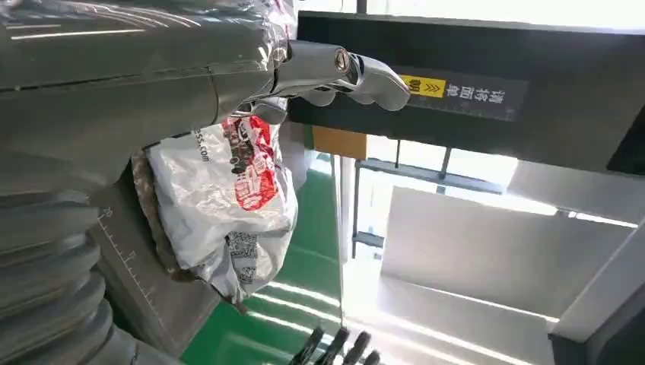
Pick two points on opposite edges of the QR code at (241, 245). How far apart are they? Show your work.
Physical span ≈ 2.7 cm
Edges: (229, 245), (256, 245)
Span in pixels = 256 - 229 = 27 px
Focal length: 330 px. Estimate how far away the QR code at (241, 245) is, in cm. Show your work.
Distance = focal length * physical span / span in pixels = 330 * 2.7 / 27 = 33.0 cm
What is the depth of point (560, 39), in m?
0.291
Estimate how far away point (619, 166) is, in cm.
33.5
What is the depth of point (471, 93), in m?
0.347
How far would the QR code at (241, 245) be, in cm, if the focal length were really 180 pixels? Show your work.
Distance = focal length * physical span / span in pixels = 180 * 2.7 / 27 = 18.0 cm
